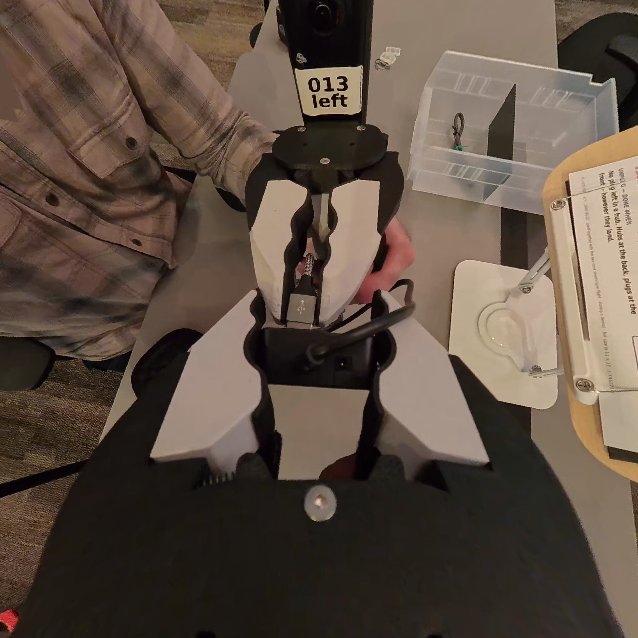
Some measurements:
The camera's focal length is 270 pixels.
Input: Taking depth into account, what's the distance between the surface at column 312, row 582 and the surface at column 421, row 396 in centimetres?
Output: approximately 4.9 centimeters
Input: How much farther from the camera is the surface at column 158, row 106 than the surface at column 312, row 582 in centimetres?
Output: approximately 29.4 centimeters
Input: What's the as-the-crow-flies distance from the surface at column 340, row 130 to the surface at column 23, row 467 in centimetres?
Output: approximately 160.5 centimeters
Input: Camera-to-surface at column 23, row 467 range in centimetres?
Output: approximately 103.8 centimeters
